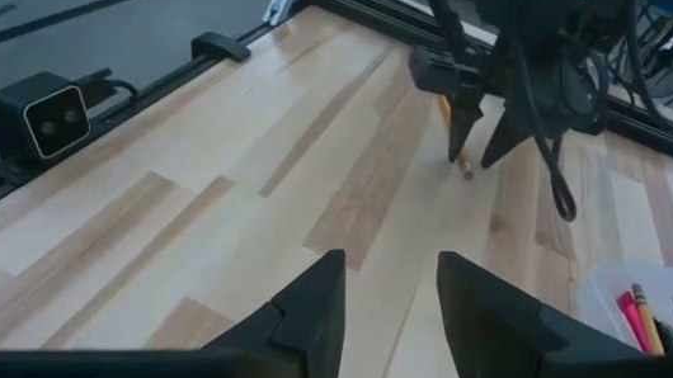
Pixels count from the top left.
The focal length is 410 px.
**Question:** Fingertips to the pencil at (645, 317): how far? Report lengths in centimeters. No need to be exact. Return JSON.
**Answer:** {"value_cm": 31}

